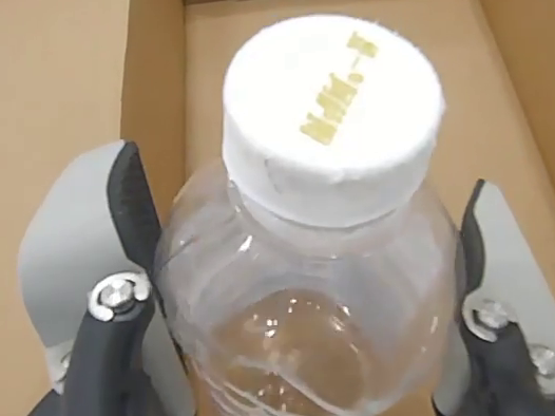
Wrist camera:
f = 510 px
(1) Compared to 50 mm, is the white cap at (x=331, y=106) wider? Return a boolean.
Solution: false
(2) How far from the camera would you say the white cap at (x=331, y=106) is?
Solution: about 0.078 m
